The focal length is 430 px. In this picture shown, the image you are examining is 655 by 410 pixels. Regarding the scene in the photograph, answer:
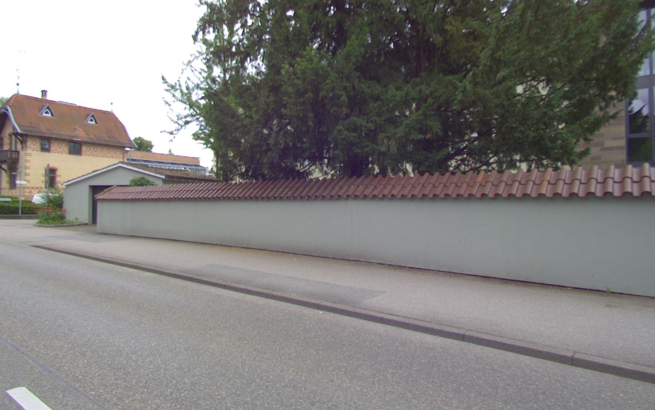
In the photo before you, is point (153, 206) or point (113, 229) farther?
point (113, 229)

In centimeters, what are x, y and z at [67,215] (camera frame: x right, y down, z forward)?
(-1411, 57, 2231)

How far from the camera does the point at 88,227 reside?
21.9 meters

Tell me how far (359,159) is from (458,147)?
3.31m

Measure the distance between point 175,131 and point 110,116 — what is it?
33.1 meters

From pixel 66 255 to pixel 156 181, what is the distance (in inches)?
404

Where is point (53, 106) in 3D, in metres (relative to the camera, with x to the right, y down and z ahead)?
(-29.32, -10.25, 43.42)

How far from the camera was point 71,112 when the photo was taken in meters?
44.8

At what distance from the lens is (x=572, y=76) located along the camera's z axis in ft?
31.3

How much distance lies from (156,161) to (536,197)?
230 ft

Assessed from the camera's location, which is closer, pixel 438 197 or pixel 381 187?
pixel 438 197

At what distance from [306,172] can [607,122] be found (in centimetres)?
764

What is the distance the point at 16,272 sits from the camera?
8.46 meters

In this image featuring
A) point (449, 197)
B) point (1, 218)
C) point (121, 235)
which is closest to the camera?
point (449, 197)

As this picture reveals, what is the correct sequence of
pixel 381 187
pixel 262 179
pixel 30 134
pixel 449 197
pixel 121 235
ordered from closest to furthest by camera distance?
pixel 449 197
pixel 381 187
pixel 262 179
pixel 121 235
pixel 30 134

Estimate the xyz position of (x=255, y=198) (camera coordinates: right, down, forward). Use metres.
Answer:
(-1.88, -0.16, 11.03)

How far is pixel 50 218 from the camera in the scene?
69.0ft

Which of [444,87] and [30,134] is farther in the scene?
[30,134]

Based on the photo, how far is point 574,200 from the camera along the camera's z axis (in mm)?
6981

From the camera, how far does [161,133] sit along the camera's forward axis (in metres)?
21.6

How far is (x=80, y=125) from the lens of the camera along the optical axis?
4485 cm

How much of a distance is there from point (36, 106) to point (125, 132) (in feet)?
32.2

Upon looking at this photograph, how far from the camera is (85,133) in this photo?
44.6 meters
